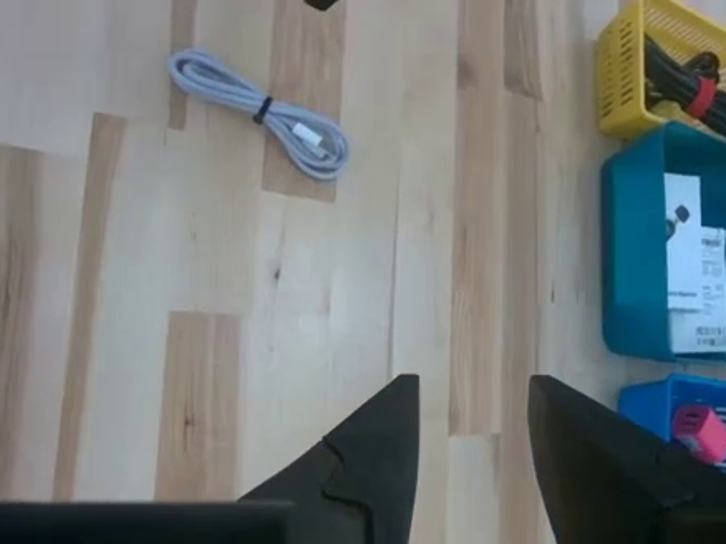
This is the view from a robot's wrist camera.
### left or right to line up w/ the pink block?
right

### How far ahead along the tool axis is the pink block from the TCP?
approx. 285 mm

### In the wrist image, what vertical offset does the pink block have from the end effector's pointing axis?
down by 200 mm

